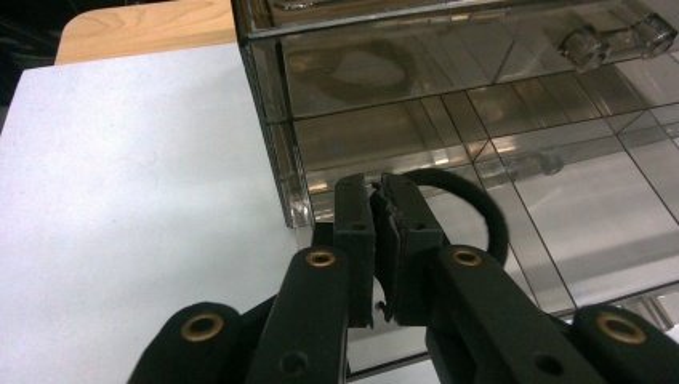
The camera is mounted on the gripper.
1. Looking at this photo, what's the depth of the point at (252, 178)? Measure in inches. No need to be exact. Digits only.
7
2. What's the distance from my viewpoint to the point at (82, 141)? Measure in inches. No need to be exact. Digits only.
8
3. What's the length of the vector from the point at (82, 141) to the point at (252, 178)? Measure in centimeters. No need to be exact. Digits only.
10
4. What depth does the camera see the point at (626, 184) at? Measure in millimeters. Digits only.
188
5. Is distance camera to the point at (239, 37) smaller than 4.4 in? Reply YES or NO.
YES
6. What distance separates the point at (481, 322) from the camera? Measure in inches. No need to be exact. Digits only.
2
